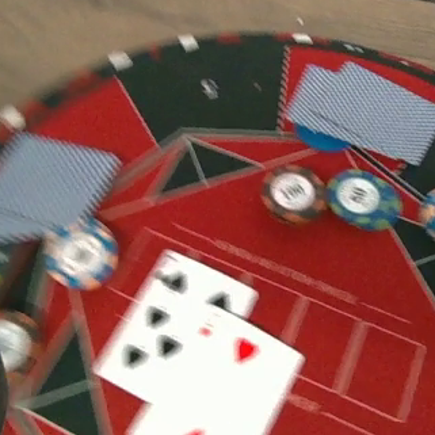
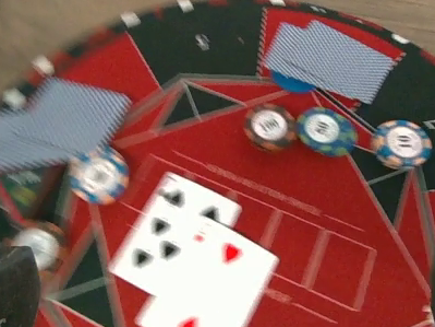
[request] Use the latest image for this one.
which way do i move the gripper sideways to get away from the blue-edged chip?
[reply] left
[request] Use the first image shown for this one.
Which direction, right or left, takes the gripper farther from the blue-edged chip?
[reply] left
